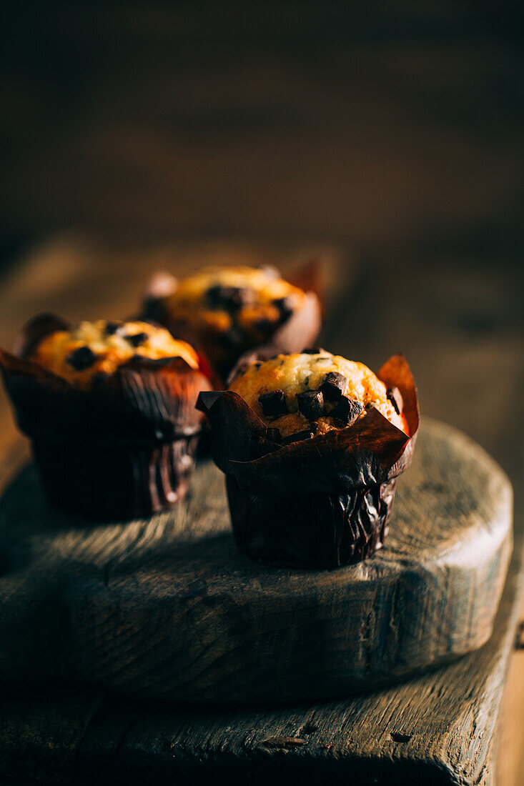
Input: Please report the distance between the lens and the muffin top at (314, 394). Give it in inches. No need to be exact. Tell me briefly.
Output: That's 18 inches.
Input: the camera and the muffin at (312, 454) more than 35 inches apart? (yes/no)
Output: No
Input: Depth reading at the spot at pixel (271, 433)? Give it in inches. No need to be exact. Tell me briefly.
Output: It's 18 inches away.
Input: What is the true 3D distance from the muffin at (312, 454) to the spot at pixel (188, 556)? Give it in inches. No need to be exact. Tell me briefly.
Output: Around 3 inches.
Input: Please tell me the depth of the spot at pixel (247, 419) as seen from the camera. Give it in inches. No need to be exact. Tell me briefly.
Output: Roughly 18 inches from the viewpoint.
